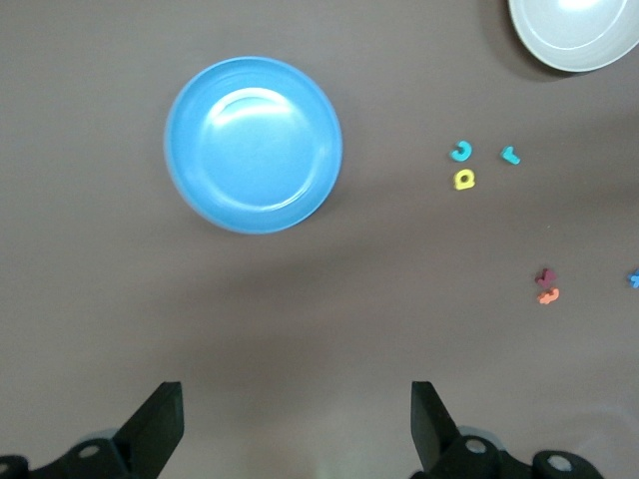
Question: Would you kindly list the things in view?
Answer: A blue plate, a partly visible white dish, several small colourful letter-like pieces and two black gripper fingers.

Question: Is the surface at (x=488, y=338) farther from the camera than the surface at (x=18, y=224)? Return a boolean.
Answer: True

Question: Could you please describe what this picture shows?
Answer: A blue plate, part of a white dish and several small colourful letter-like pieces lie on a grey-brown surface, with two black gripper fingers at the bottom edge.

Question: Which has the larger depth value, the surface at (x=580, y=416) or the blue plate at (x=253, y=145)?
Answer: The surface at (x=580, y=416)

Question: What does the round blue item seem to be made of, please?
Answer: It seems to be made of plastic.

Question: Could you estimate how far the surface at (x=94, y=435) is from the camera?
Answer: 542 millimeters

